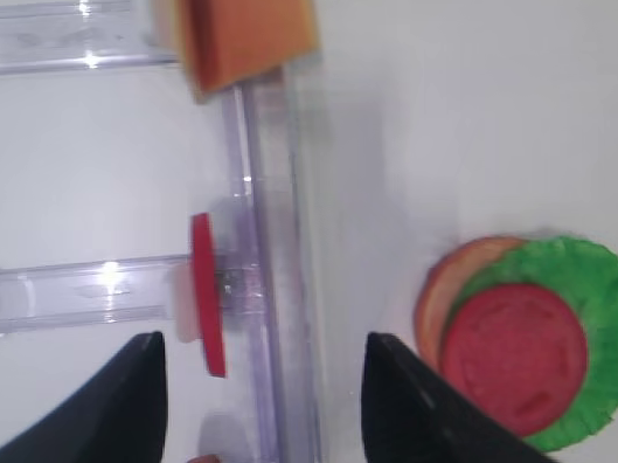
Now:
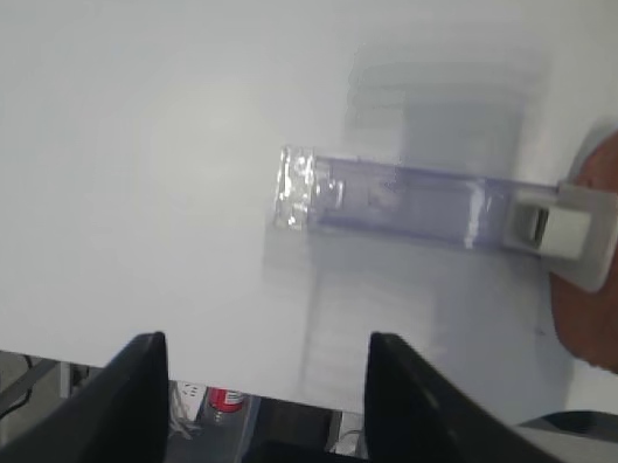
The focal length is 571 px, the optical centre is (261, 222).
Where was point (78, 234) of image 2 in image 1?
out of view
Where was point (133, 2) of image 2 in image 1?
out of view
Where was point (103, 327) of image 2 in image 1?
out of view
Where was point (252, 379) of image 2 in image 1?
out of view
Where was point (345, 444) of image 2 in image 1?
out of view
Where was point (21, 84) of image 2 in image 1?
out of view
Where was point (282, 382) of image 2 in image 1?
out of view
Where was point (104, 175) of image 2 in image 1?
out of view
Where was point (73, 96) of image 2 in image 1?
out of view
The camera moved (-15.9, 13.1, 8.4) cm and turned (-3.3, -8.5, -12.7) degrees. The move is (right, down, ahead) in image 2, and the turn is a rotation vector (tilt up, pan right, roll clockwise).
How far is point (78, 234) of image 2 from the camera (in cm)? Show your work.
Same point in image 1: out of view, so can't triangulate
Estimated depth ~ 29.4 cm
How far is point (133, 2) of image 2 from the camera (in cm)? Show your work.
Same point in image 1: out of view, so can't triangulate
Estimated depth ~ 27.4 cm
